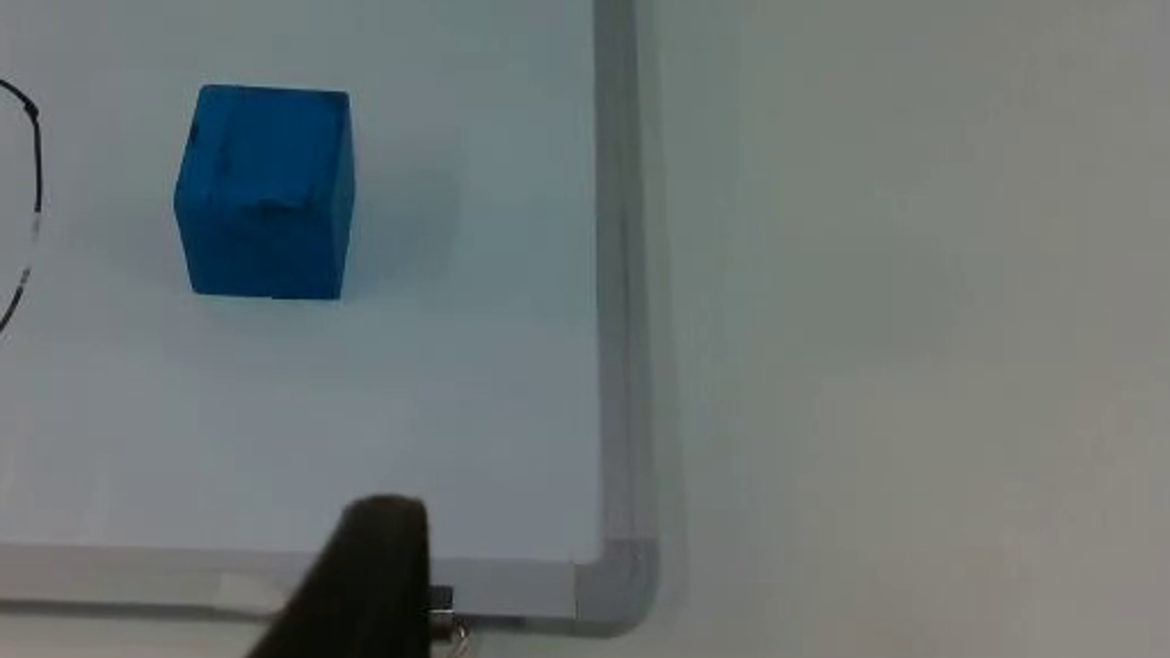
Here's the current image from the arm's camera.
the blue cube how wide
(a) 0.058 m (b) 0.028 m
Answer:
(a) 0.058 m
What's the depth of the blue cube in this frame?
(a) 0.217 m (b) 0.426 m
Answer:
(b) 0.426 m
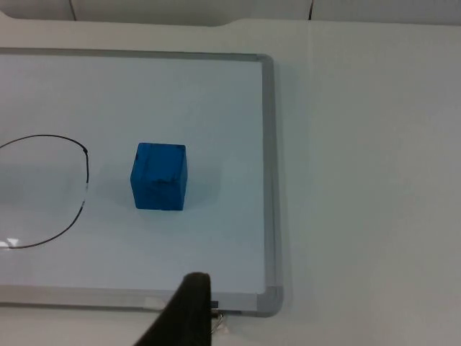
What's the depth of the blue cube in this frame?
(a) 0.425 m (b) 0.230 m
Answer:
(a) 0.425 m
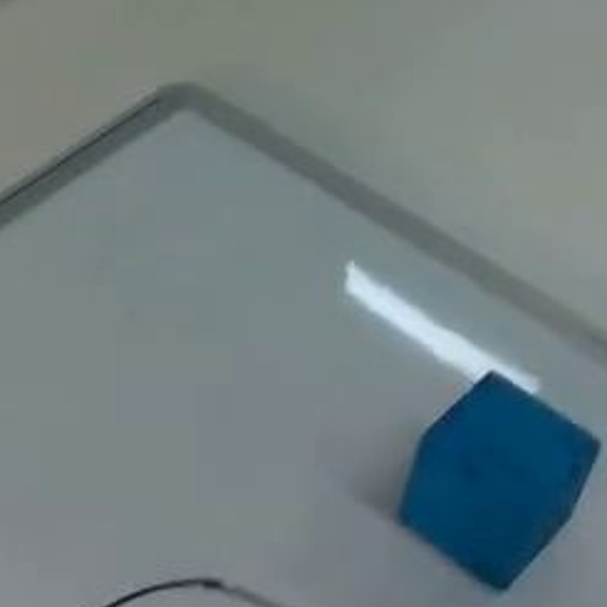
What's the depth of the blue cube in this frame?
(a) 2.569 m (b) 5.566 m (c) 0.547 m (d) 1.186 m
Answer:
(c) 0.547 m
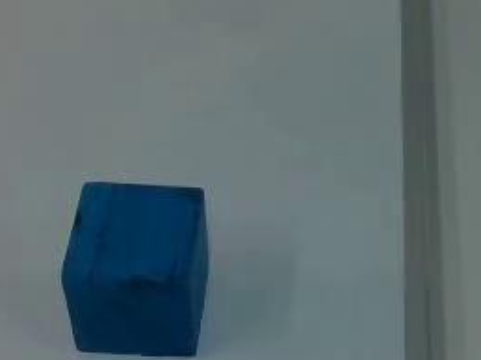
What's the depth of the blue cube in this frame?
(a) 0.132 m (b) 0.238 m (c) 0.427 m
Answer:
(c) 0.427 m
